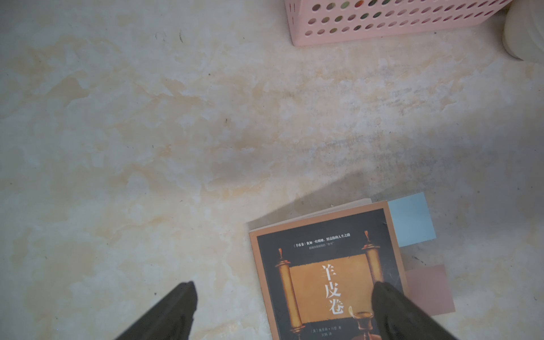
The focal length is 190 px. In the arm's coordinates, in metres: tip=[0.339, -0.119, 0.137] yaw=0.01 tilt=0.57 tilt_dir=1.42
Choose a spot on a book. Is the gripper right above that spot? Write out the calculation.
Book: pixel (323, 254)
Where the gripper would land: (265, 239)
Error right in the picture ≈ 0.056 m
Error up in the picture ≈ -0.012 m
Picture right, in the arm's axes = (cos(yaw), sin(yaw)) = (cos(0.01), sin(0.01)) = (1.000, 0.010)
Picture up, in the arm's axes = (-sin(yaw), cos(yaw)) = (-0.010, 1.000)
Move = error right × picture right + error up × picture up = 0.056 × (1.000, 0.010) + (-0.012) × (-0.010, 1.000) = (0.056, -0.011) m
Target = tip + move = (0.339, -0.119) + (0.056, -0.011) = (0.395, -0.130) m
Length of the move = √(0.056² + (-0.011)²) = 0.057 m
Lined up (within 0.02 m)? 0.057 ≥ 0.02, so no
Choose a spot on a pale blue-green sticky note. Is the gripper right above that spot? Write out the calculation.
Pale blue-green sticky note: pixel (414, 229)
Where the gripper would land: (265, 239)
Error right in the picture ≈ 0.173 m
Error up in the picture ≈ 0.004 m
Picture right, in the arm's axes = (cos(yaw), sin(yaw)) = (cos(0.01), sin(0.01)) = (1.000, 0.010)
Picture up, in the arm's axes = (-sin(yaw), cos(yaw)) = (-0.010, 1.000)
Move = error right × picture right + error up × picture up = 0.173 × (1.000, 0.010) + 0.004 × (-0.010, 1.000) = (0.173, 0.006) m
Target = tip + move = (0.339, -0.119) + (0.173, 0.006) = (0.512, -0.113) m
Length of the move = √(0.173² + 0.006²) = 0.173 m
Lined up (within 0.02 m)? 0.173 ≥ 0.02, so no
